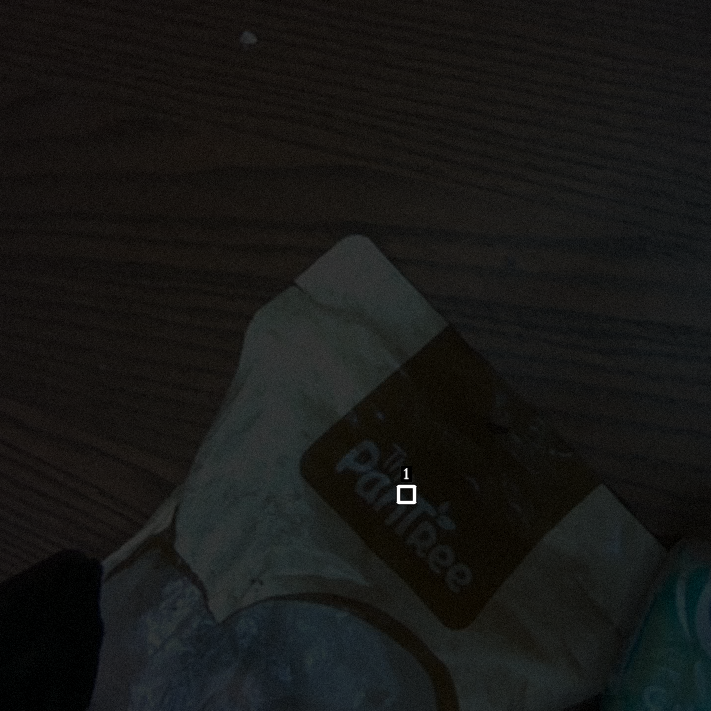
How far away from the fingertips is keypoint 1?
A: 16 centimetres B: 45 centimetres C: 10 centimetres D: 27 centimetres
C
